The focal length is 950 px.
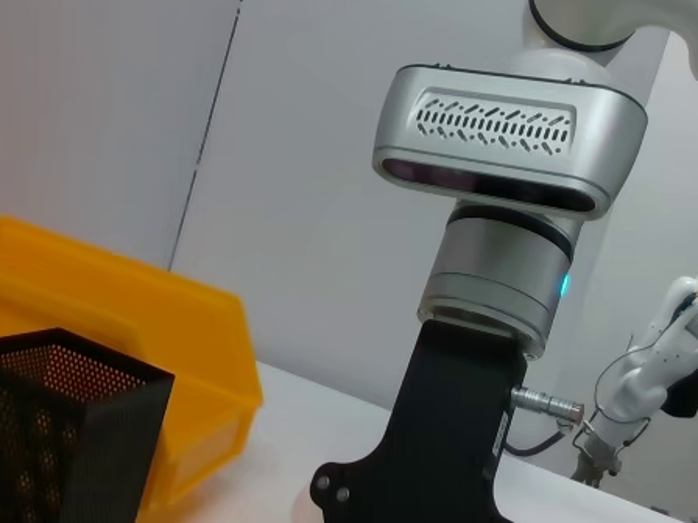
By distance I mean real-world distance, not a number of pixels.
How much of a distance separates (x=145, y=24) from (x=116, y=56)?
47 millimetres

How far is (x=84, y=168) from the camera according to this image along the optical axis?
30.84 inches

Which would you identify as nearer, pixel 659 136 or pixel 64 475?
pixel 64 475

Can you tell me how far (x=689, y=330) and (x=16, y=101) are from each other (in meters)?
1.58

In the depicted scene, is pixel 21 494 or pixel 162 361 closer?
pixel 21 494

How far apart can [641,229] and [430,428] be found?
2.32m

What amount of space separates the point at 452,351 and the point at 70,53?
0.41m

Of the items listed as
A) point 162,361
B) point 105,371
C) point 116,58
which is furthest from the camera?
point 116,58

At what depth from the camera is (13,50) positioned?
651mm

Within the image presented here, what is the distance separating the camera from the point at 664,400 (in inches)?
79.72

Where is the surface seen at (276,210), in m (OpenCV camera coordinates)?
(-0.073, -0.051, 0.953)

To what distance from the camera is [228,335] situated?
24.26 inches

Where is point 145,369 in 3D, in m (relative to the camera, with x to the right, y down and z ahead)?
(-0.099, 0.053, 0.465)

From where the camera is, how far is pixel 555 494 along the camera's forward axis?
31.47 inches

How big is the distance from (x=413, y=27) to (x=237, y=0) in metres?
0.18

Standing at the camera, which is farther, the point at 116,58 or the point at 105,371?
the point at 116,58

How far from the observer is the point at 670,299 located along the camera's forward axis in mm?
2259

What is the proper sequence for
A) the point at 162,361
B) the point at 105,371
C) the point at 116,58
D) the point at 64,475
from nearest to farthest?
the point at 64,475 → the point at 105,371 → the point at 162,361 → the point at 116,58

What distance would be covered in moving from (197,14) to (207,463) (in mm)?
470

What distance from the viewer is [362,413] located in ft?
2.85

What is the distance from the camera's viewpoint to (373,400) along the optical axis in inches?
36.92

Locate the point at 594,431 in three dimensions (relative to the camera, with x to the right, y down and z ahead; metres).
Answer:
(0.532, 0.370, 2.080)

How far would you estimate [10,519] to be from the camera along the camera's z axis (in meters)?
0.41
